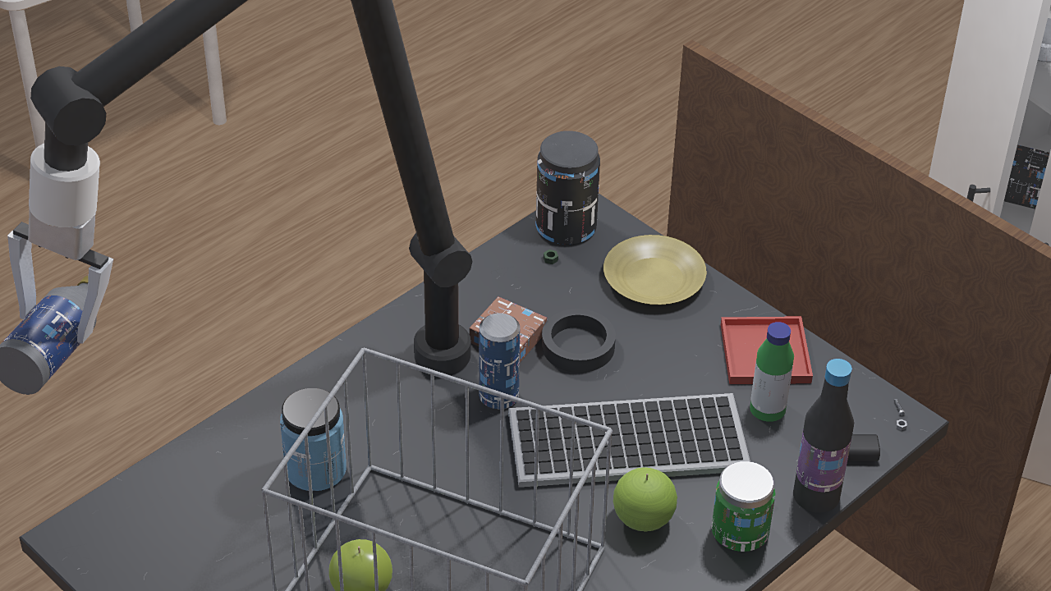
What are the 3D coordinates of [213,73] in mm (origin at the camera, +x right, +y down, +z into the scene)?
(-634, -451, 3987)

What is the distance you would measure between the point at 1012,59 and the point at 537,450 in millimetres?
1118

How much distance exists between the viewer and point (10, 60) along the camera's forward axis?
13.875 feet

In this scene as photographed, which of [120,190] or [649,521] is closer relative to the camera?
[649,521]

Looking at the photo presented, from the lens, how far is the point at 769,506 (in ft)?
7.85

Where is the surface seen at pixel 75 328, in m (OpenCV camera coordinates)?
(-0.515, 0.038, 2.248)

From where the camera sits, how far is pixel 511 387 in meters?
2.58

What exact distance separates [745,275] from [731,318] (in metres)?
0.44

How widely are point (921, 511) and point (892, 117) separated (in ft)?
4.11

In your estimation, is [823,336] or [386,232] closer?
[823,336]

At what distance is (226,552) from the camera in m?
2.42

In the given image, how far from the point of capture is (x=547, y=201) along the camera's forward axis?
9.190 ft

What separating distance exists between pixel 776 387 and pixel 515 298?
0.42 m

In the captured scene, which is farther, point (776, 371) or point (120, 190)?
point (120, 190)

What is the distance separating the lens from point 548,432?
2.56 m

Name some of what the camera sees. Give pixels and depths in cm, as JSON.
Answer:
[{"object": "nut", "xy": [549, 254], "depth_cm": 282.9}, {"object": "plate", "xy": [654, 269], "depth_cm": 280.9}]

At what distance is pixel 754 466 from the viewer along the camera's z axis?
2.41m

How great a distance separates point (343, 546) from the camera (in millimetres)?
2355
